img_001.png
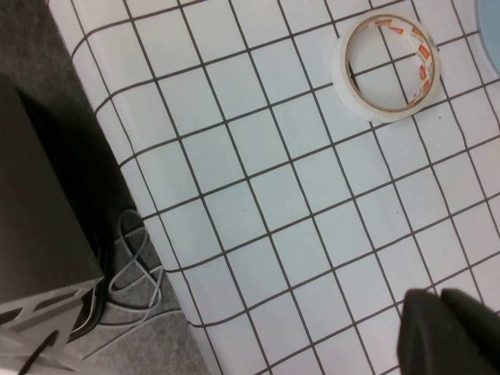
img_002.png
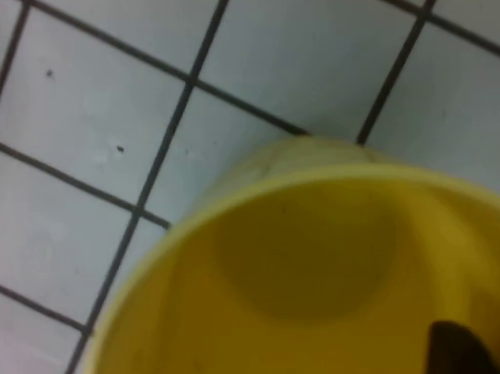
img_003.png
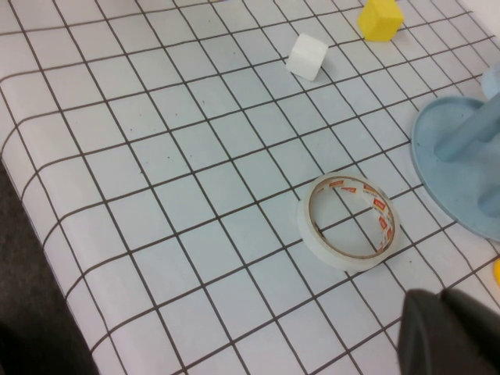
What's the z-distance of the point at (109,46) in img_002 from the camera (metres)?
Measured from the camera, the point at (109,46) in img_002 is 0.181 metres away.
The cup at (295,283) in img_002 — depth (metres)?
Seen from the camera, the cup at (295,283) in img_002 lies at a depth of 0.168 metres.
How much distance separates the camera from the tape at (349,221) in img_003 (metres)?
In camera coordinates, the tape at (349,221) in img_003 has a depth of 0.445 metres.
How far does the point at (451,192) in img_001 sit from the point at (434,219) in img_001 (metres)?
As the crow flies, the point at (434,219) in img_001 to the point at (451,192) in img_001 is 0.030 metres.
